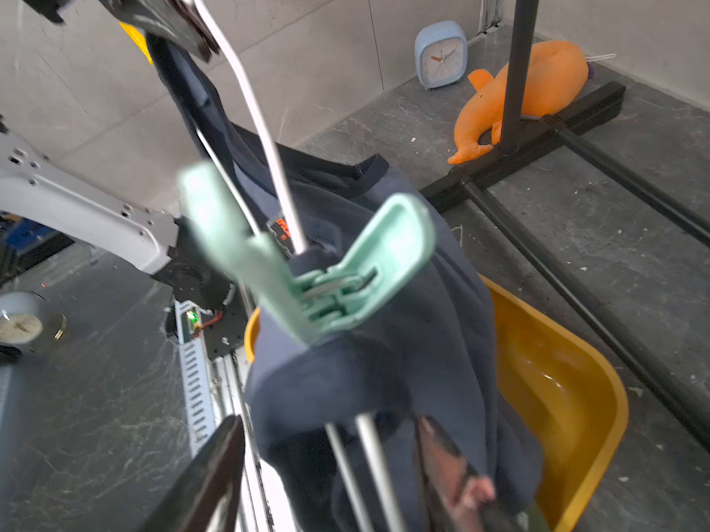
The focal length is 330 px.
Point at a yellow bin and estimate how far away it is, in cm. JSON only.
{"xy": [560, 383], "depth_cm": 34.7}
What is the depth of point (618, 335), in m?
0.357
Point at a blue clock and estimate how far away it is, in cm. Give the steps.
Pixel: (441, 39)
Edges: (415, 59), (467, 49)
Size in pixels = √((467 − 415)² + (59 − 49)²) = 53 px
Actual size ≈ 9.3 cm
Depth = focal length × actual size / size in pixels = 330 × 9.3 / 53 = 57.9 cm
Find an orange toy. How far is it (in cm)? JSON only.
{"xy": [557, 76], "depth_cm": 49.0}
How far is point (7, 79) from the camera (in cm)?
52.1
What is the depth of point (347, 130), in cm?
68.6
